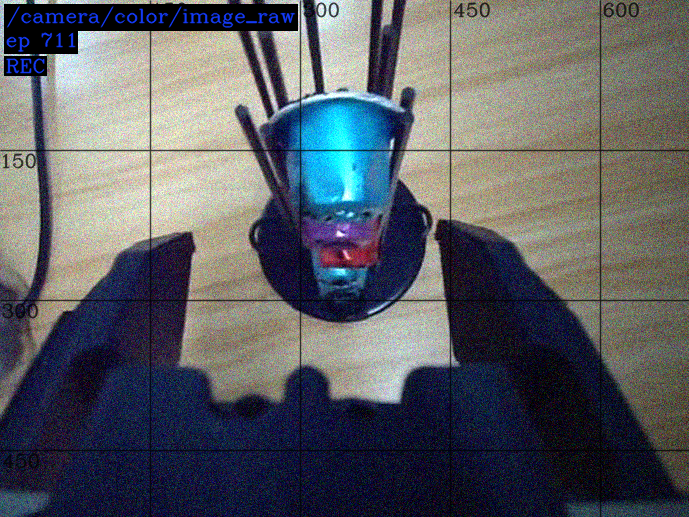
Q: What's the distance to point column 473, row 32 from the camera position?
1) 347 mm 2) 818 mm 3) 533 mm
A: 1)
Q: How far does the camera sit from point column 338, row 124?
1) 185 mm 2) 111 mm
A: 2)
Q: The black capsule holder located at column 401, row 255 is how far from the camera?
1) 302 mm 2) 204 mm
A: 1)
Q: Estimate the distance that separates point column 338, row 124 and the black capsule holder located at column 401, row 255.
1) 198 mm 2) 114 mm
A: 1)
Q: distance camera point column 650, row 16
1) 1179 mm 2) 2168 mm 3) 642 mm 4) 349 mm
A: 4)
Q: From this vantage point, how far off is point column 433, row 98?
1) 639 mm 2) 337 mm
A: 2)
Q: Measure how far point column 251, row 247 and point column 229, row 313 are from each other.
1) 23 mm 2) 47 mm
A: 2)
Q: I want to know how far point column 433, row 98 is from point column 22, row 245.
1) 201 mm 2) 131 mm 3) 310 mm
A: 3)
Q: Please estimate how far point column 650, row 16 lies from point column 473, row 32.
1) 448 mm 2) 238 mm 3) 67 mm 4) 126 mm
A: 4)
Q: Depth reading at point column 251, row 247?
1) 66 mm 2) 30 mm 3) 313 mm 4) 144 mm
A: 3)
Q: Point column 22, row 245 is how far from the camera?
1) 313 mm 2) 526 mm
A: 1)
